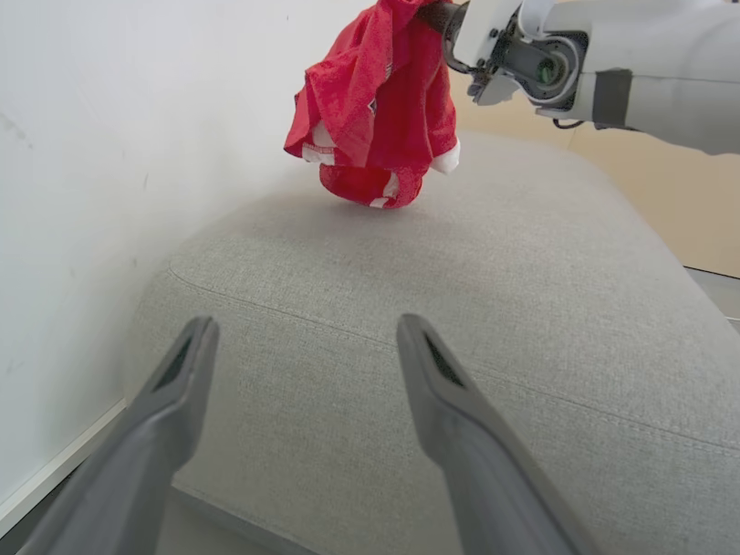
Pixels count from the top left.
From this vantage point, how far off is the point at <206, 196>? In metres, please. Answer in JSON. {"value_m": 0.643}
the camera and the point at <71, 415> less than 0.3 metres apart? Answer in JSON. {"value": false}
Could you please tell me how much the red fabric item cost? I'm sorry, but the photo can't tell me its price.
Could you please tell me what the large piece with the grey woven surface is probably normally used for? Probably sitting or resting on
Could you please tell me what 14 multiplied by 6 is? 84
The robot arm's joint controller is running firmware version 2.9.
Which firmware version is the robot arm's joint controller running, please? Version 2.9
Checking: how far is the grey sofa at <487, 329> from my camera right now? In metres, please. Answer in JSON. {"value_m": 0.352}
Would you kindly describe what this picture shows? A white and grey robot arm holds a red and white piece of fabric above a grey upholstered surface beside a pale wall, with two grey gripper fingers in the foreground.
